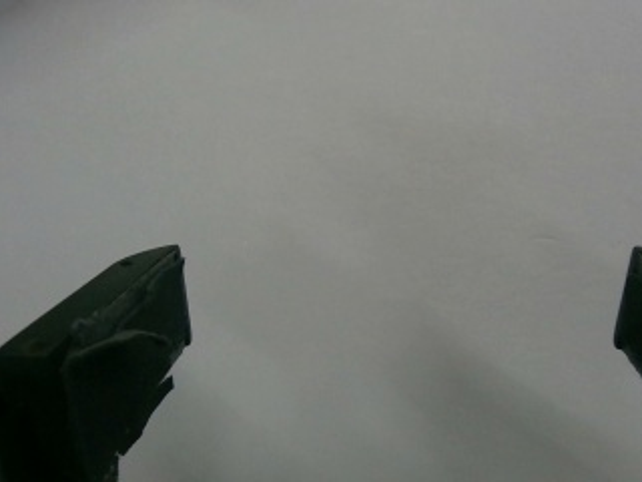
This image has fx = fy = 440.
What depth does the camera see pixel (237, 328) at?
0.163 m.

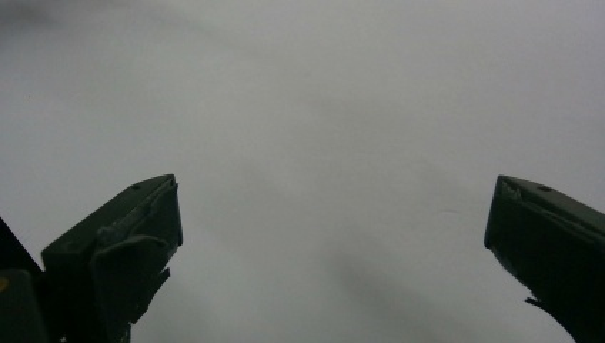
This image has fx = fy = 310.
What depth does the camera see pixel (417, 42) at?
0.231 m.

